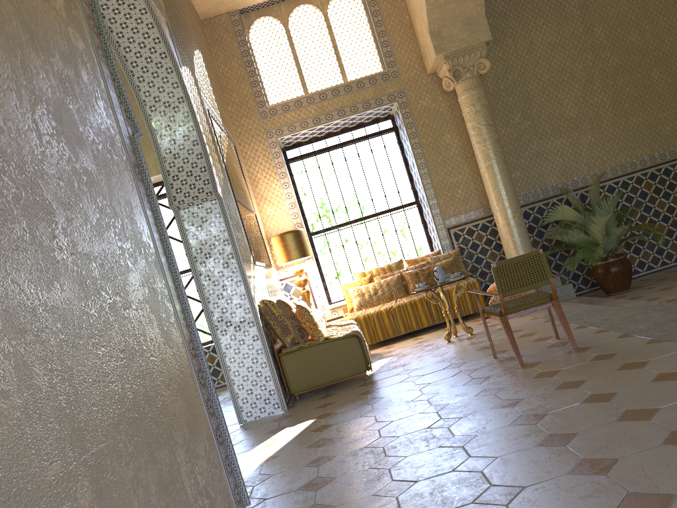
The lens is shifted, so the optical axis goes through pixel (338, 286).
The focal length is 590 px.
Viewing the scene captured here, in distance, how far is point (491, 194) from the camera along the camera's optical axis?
12.3 m

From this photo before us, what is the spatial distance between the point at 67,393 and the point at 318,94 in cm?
1164

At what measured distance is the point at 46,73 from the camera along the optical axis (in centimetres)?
332

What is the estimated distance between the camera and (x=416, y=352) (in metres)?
9.75

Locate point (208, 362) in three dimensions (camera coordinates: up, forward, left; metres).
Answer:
(-1.71, 13.16, 2.92)

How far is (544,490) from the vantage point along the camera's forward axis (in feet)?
11.3

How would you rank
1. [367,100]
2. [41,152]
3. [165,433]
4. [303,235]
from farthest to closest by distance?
[367,100] → [303,235] → [165,433] → [41,152]

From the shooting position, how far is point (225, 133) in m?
11.0

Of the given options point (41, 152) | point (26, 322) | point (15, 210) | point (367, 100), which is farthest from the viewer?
point (367, 100)

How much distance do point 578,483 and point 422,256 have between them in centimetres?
979

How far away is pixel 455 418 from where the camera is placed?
5417mm

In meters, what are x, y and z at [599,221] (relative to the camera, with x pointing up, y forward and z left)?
(1.23, 11.15, -4.97)

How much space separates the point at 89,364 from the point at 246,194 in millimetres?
8965

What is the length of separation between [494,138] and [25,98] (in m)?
10.7

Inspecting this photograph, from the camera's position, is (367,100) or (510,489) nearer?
(510,489)

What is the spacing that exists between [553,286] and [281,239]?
6481 millimetres

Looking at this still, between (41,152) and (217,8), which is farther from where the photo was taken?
(217,8)

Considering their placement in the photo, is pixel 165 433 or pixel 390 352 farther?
pixel 390 352

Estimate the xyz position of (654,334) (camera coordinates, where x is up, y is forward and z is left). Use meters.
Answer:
(-0.51, 6.25, -3.38)

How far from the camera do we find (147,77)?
7813mm

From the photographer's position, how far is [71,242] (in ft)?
9.75

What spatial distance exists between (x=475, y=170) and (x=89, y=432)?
11.8m

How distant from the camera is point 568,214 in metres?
12.0
